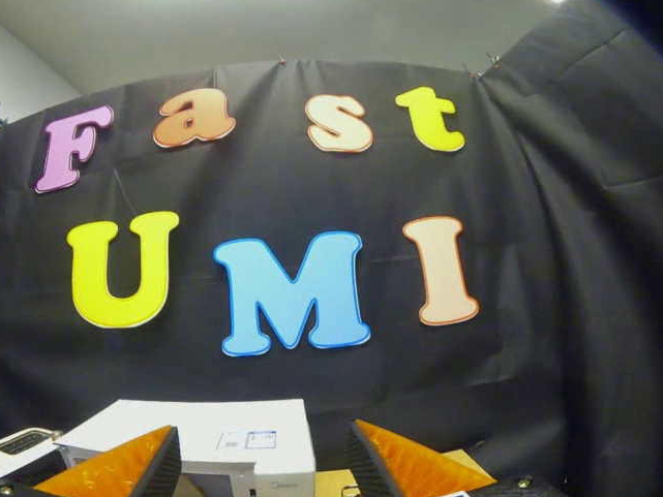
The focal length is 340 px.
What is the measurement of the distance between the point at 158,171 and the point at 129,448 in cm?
79.8

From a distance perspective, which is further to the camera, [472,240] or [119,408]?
[472,240]

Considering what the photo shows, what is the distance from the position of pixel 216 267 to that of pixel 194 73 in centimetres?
72.1

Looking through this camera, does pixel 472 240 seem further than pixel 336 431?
Yes

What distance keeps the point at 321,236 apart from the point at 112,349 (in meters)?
0.59

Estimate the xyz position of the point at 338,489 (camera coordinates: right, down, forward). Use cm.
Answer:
(5.1, 56.1, 52.1)

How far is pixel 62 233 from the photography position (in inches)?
25.11

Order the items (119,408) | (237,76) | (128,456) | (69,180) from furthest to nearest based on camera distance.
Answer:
(237,76)
(69,180)
(119,408)
(128,456)

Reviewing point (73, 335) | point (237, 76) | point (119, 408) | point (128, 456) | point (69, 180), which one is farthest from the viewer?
point (237, 76)

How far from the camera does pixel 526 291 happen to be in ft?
2.62

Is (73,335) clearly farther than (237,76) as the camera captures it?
No

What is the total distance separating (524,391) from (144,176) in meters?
1.20

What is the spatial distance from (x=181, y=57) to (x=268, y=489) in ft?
7.46

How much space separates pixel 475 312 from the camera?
79.0 cm

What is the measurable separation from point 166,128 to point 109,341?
0.66 m

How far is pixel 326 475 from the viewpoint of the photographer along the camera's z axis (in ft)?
1.90

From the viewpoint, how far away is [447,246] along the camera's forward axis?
32.71 inches

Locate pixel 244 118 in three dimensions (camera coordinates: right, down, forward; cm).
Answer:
(-21.7, -41.7, 83.2)

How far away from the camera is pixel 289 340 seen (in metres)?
0.71

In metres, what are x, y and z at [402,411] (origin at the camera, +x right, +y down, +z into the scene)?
(0.191, 0.425, 0.687)

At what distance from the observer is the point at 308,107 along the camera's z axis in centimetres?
88.6

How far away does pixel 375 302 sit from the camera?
30.24 inches

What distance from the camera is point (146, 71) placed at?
1609 millimetres
